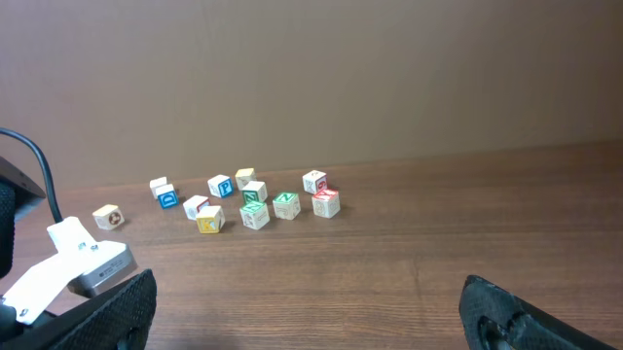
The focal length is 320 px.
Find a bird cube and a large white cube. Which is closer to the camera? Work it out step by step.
Bird cube: pixel (109, 217), depth ≈ 52.0 cm
Large white cube: pixel (254, 212), depth ≈ 45.8 cm
Depths: 45.8 < 52.0
Closer to the camera: large white cube
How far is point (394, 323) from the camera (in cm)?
29.2
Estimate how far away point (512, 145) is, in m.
0.59
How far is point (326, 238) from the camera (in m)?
0.42
